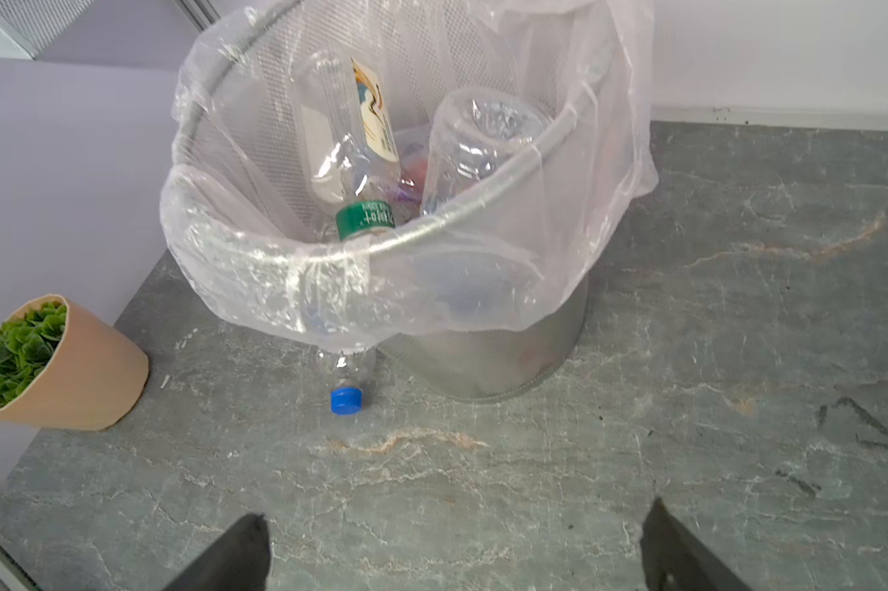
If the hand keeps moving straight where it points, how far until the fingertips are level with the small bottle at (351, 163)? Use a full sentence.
In the gripper's forward direction, the gap from the tips to the small bottle at (351, 163) measures 242 millimetres.

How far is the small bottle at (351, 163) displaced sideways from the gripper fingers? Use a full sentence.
The arm's lateral step to align the jaws with the small bottle at (351, 163) is 67 millimetres left.

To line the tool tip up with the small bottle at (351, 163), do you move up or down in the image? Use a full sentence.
Pointing the TCP at the small bottle at (351, 163) means moving it in the image up.

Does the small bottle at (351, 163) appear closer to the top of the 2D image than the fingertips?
Yes.

